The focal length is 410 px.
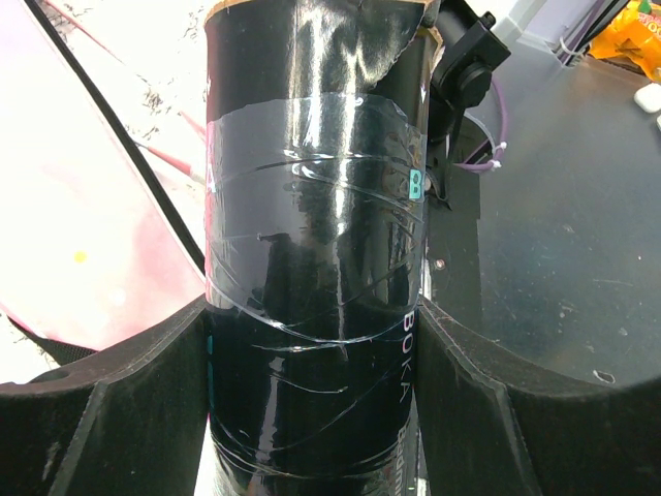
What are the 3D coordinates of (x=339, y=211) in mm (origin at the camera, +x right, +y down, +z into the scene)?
(1, -10, 95)

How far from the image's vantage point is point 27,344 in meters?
0.280

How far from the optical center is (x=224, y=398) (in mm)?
112

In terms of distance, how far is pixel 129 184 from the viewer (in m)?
0.317

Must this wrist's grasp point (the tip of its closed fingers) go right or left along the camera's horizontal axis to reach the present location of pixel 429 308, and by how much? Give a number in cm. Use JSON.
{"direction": "right", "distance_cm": 3.7}

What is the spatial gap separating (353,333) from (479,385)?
3.3 cm

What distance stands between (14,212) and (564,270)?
514mm

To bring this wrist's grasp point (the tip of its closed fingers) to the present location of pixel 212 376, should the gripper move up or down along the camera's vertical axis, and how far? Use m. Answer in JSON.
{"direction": "down", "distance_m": 0.018}

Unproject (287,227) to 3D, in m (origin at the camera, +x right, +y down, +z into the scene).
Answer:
(-0.011, -0.006, 0.095)

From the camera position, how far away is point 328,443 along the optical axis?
0.342 feet

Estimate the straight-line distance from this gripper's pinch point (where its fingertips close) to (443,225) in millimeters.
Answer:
310

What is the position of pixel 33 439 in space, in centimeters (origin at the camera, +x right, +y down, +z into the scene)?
(-4.1, 2.6, 5.5)

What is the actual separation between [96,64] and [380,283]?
1.451ft

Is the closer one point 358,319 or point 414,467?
point 358,319

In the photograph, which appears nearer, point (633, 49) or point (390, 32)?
point (390, 32)

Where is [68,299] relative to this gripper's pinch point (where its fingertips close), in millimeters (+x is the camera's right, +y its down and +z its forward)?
(-173, 13, 122)

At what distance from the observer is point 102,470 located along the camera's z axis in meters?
0.071

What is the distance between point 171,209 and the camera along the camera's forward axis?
1.040 ft

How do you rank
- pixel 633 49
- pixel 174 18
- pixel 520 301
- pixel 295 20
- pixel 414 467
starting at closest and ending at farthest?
pixel 295 20 < pixel 414 467 < pixel 520 301 < pixel 174 18 < pixel 633 49

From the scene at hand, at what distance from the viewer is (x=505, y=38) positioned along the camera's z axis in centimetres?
35.4

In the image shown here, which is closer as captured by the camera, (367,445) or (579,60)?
(367,445)

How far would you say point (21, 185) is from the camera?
0.963 ft

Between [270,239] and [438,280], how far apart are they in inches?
12.73

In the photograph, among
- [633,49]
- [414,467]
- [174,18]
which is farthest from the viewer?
[633,49]

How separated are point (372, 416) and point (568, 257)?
43.7 cm

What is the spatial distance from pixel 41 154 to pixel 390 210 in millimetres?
323

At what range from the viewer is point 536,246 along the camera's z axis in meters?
0.453
